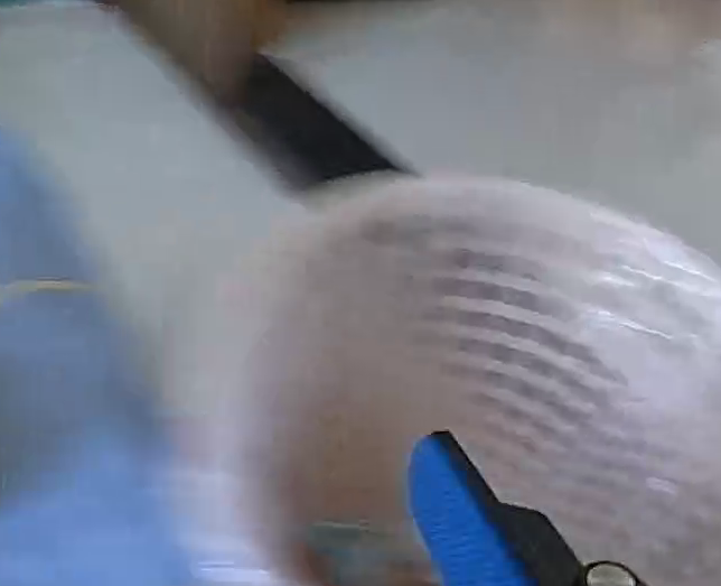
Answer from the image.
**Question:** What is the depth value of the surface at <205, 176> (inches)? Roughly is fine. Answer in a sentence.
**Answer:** The camera is 44 inches from the surface at <205, 176>.

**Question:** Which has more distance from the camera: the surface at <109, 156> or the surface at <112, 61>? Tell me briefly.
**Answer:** The surface at <112, 61>.

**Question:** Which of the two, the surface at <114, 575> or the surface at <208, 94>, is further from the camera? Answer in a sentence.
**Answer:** It would be the surface at <208, 94>.

